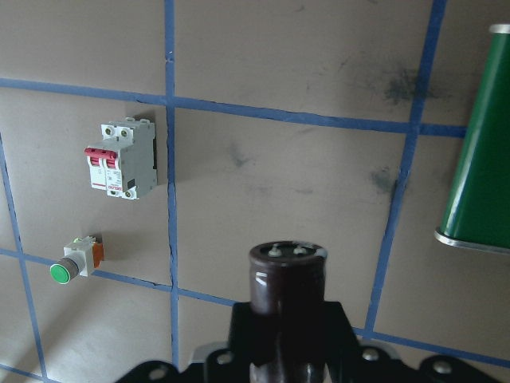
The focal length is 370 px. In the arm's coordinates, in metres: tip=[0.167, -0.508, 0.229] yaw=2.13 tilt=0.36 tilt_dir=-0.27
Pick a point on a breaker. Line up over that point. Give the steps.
Breaker: at (121, 159)
Where the gripper would land: (285, 325)
Offset right in the picture ≈ -0.189 m
Offset up in the picture ≈ 0.022 m
Picture right, in the arm's axes = (cos(yaw), sin(yaw)) = (cos(2.13), sin(2.13)) = (-0.531, 0.848)
Picture up, in the arm's axes = (-sin(yaw), cos(yaw)) = (-0.848, -0.531)
Move = offset right · picture right + offset up · picture up = -0.189 · (-0.531, 0.848) + 0.022 · (-0.848, -0.531) = (0.082, -0.172) m
New position = tip + move = (0.167, -0.508) + (0.082, -0.172) = (0.249, -0.680) m
Length of the move = √(0.082² + (-0.172)²) = 0.191 m
Lined up before the move (within 0.02 m)? 0.191 ≥ 0.02, so no
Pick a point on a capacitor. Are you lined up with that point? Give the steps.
Capacitor: at (287, 279)
Where the gripper would land: (285, 325)
Offset right in the picture ≈ 0.003 m
Offset up in the picture ≈ 0.033 m
Picture right, in the arm's axes = (cos(yaw), sin(yaw)) = (cos(2.13), sin(2.13)) = (-0.531, 0.848)
Picture up, in the arm's axes = (-sin(yaw), cos(yaw)) = (-0.848, -0.531)
Move = offset right · picture right + offset up · picture up = 0.003 · (-0.531, 0.848) + 0.033 · (-0.848, -0.531) = (-0.030, -0.015) m
New position = tip + move = (0.167, -0.508) + (-0.030, -0.015) = (0.137, -0.523) m
Length of the move = √((-0.030)² + (-0.015)²) = 0.034 m
Lined up (within 0.02 m)? 0.034 ≥ 0.02, so no
